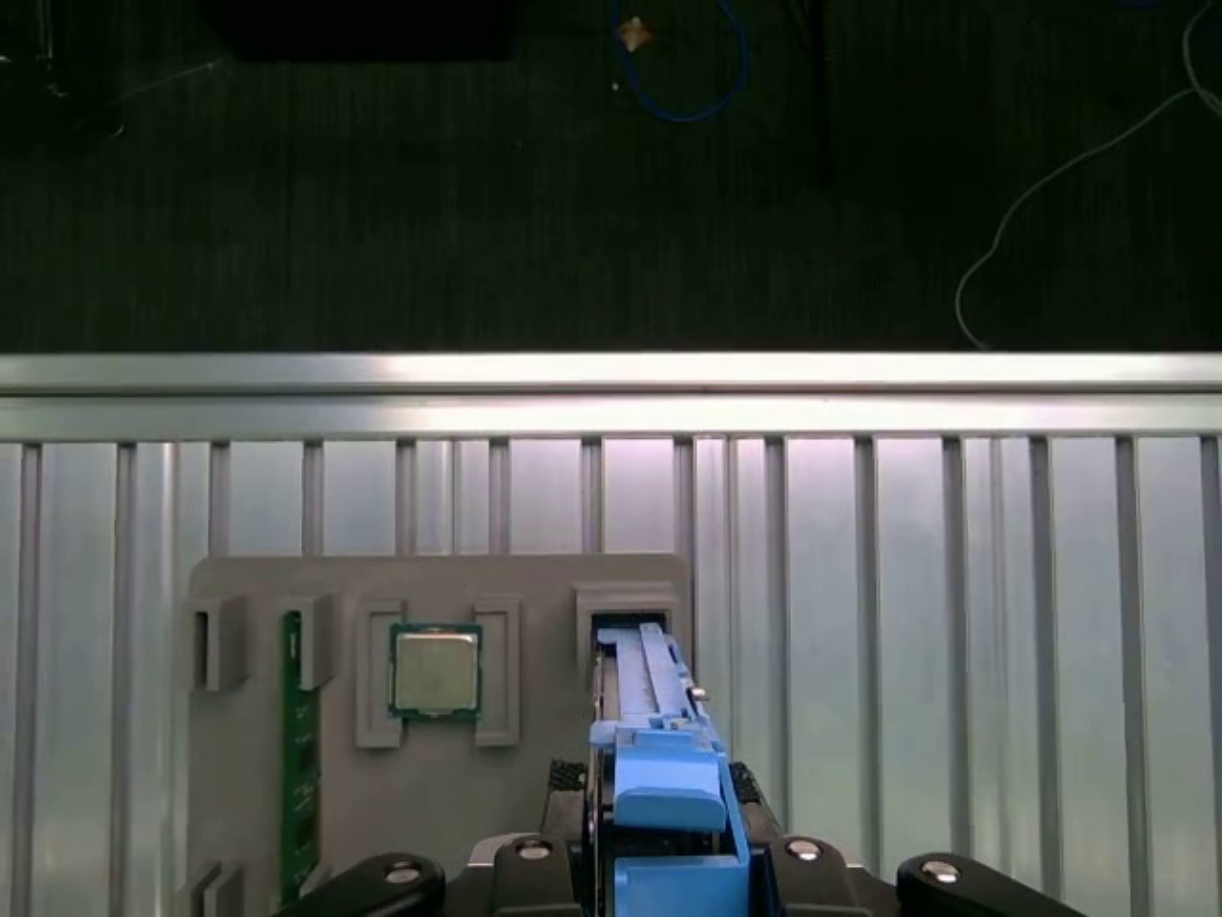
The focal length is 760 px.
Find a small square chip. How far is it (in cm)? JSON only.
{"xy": [434, 658], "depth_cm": 29.8}
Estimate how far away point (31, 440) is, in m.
0.315
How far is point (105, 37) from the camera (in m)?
1.149
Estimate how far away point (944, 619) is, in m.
0.328
